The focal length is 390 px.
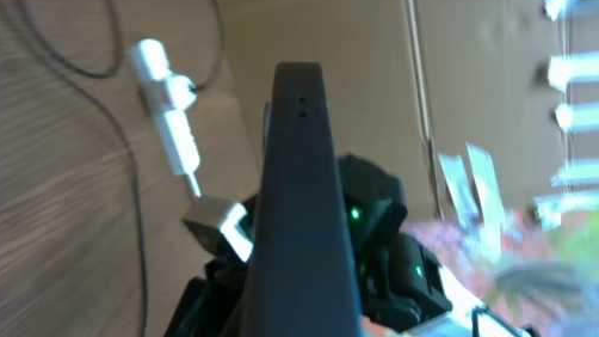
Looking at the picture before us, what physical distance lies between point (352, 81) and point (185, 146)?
46.8 cm

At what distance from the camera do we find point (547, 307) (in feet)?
3.546

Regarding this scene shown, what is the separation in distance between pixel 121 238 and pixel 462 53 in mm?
785

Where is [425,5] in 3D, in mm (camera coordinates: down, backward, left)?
(-357, -843, -276)

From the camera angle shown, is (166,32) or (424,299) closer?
(424,299)

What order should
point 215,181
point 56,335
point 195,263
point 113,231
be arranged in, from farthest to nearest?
1. point 215,181
2. point 195,263
3. point 113,231
4. point 56,335

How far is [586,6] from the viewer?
80.2cm

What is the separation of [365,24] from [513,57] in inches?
13.25

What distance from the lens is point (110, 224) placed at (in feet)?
1.498

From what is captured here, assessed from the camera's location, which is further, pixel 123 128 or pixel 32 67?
pixel 123 128

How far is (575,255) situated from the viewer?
1.012 metres

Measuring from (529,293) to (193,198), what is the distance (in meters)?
0.954

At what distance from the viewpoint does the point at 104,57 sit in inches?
19.40

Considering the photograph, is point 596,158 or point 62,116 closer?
point 62,116

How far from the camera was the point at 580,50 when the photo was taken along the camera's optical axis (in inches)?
32.81

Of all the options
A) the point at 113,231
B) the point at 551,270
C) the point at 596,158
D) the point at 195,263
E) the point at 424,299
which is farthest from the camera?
the point at 551,270

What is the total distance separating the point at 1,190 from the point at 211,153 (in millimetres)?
449

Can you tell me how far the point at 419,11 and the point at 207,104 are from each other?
0.506 metres

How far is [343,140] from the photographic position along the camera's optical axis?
3.212 feet

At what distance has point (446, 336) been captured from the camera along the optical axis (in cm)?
36.2

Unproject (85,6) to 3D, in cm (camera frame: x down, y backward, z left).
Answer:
(-20.2, -47.4, 26.8)

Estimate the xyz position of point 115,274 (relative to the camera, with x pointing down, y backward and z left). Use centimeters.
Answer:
(12.3, -45.0, 21.5)

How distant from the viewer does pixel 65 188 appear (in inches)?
15.67
